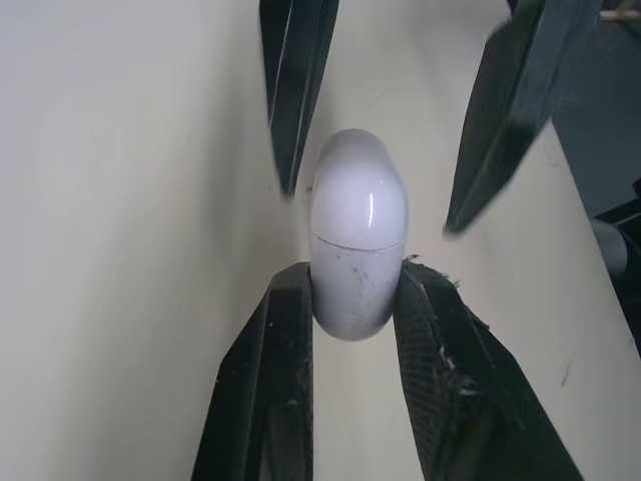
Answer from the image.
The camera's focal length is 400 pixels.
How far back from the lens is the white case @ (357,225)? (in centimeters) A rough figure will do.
It's roughly 7 centimeters from the lens.

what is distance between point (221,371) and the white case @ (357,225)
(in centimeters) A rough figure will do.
I get 3 centimeters.

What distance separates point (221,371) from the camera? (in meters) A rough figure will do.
About 0.06 meters from the camera.

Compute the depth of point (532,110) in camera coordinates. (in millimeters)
The camera is 79 millimeters from point (532,110).

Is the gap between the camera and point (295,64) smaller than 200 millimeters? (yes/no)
yes

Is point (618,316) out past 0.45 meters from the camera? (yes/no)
no

